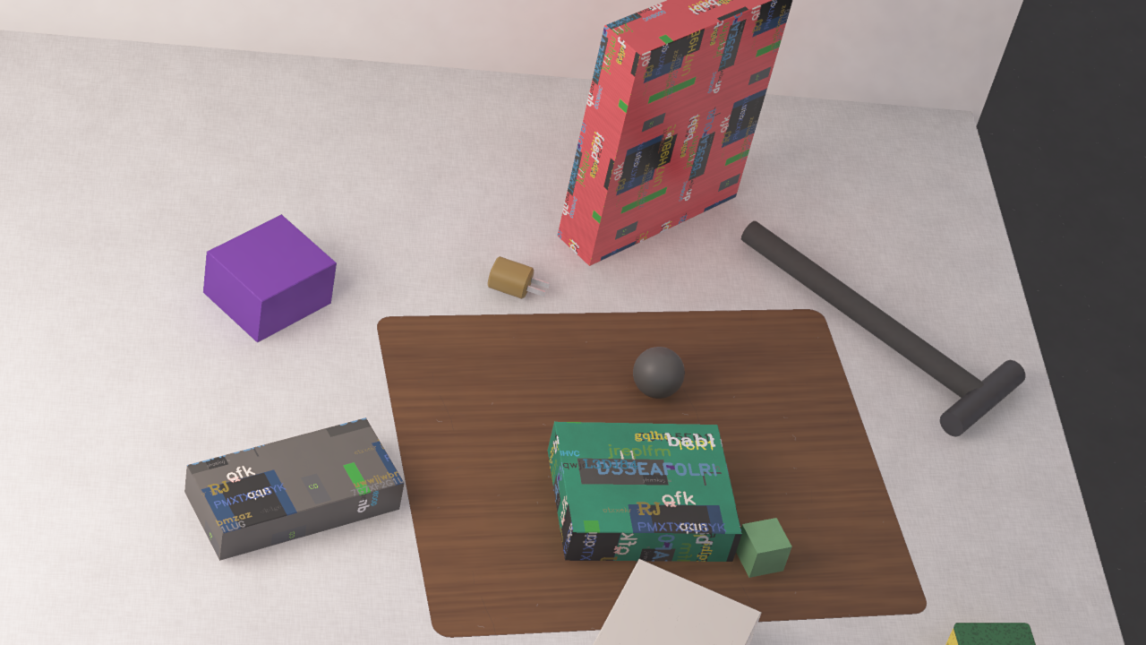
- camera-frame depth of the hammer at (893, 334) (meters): 2.4
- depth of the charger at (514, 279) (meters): 2.4
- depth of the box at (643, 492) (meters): 2.2
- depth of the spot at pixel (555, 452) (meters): 2.2
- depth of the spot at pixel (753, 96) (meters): 2.4
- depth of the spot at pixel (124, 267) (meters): 2.3
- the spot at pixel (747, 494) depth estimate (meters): 2.3
